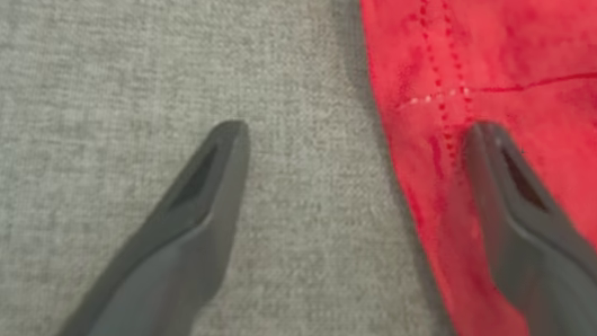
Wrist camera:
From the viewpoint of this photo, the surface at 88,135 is 100 mm away.
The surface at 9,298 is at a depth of 92 mm.
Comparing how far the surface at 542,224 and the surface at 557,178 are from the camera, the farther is the surface at 557,178.
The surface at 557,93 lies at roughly 101 mm from the camera.
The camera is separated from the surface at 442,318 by 103 mm.
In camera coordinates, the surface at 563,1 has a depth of 98 mm.
